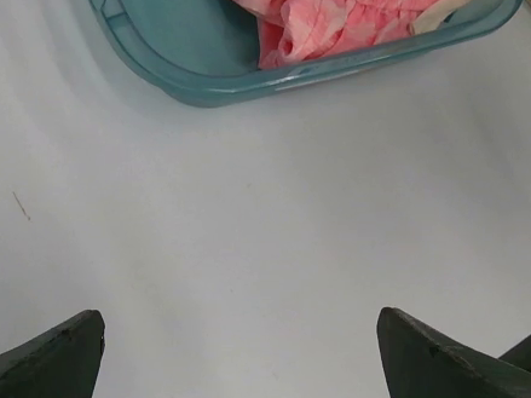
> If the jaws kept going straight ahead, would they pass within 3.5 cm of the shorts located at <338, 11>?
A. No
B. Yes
A. No
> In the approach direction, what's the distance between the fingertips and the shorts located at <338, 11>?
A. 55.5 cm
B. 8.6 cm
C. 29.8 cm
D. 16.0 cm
C. 29.8 cm
